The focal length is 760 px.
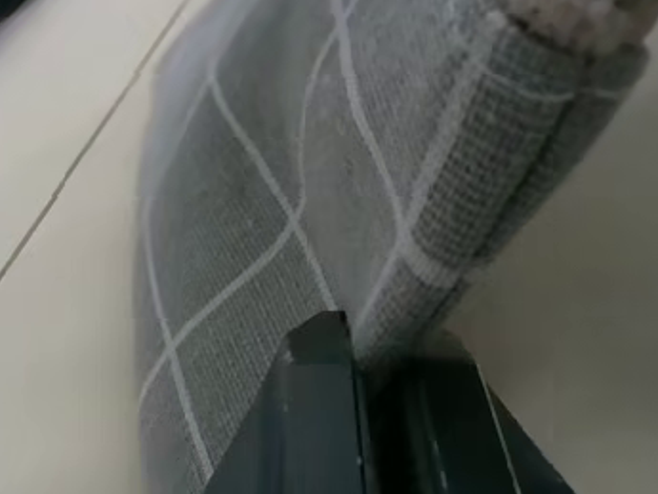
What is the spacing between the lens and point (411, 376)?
71 millimetres

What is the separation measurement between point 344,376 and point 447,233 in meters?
0.016

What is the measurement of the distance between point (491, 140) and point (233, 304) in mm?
70

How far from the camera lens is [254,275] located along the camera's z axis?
0.122 metres

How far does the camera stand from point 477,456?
0.211ft

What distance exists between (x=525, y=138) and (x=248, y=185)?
0.250ft

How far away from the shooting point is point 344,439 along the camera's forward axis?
0.209ft

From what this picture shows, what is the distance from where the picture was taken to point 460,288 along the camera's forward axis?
7.0 cm

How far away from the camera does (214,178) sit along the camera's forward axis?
0.461 feet

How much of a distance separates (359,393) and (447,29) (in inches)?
1.34

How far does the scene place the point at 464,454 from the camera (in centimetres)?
6.4

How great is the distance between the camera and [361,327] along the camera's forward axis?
7.4cm

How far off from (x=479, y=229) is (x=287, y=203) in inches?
2.28

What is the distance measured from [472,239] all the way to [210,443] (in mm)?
64

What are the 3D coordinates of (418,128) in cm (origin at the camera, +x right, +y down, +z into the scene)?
(0.8, -1.1, 6.9)

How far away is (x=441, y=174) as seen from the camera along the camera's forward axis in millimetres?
65

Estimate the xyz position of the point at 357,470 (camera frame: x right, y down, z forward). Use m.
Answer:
(0.002, 0.019, 0.062)

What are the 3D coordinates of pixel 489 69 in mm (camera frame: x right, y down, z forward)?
(13, -14, 62)
